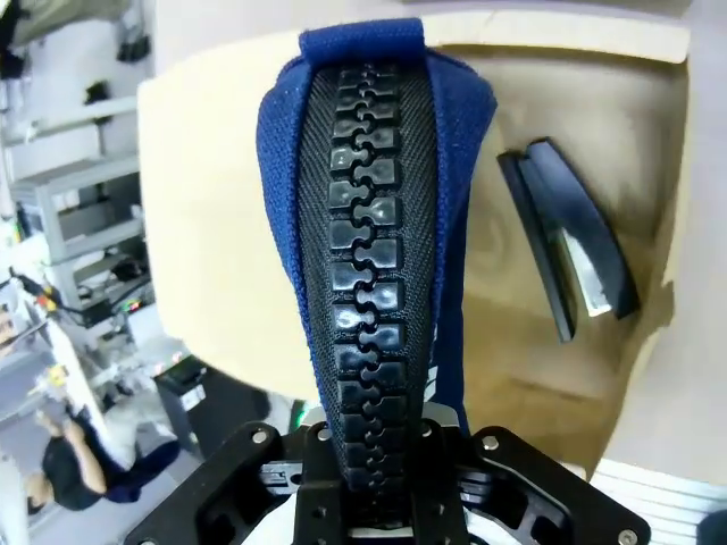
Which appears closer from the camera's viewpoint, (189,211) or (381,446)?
(381,446)

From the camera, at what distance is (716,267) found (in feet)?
0.61

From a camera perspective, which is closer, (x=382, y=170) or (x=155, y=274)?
(x=382, y=170)

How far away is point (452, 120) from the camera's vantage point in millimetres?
71

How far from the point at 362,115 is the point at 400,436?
63 mm

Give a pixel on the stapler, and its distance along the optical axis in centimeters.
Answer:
[568, 244], 21.9 centimeters

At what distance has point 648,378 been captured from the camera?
0.776ft

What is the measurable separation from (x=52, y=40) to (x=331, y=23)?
352.7 cm

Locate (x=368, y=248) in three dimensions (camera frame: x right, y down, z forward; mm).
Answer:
(1, -6, 72)

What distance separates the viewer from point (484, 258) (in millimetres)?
274

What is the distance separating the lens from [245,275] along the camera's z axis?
0.904 feet

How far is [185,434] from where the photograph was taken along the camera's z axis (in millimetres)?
1767

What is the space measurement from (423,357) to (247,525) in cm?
6.8

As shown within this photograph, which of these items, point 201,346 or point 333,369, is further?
point 201,346

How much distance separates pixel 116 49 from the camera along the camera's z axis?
1.75m

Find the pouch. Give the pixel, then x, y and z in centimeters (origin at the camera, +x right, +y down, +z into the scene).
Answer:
[374, 227], at (0.2, -0.9, 7.0)

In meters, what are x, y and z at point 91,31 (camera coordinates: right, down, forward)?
(-1.698, -1.559, 1.839)

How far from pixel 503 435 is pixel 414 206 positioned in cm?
6.9

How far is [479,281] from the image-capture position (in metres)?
0.28
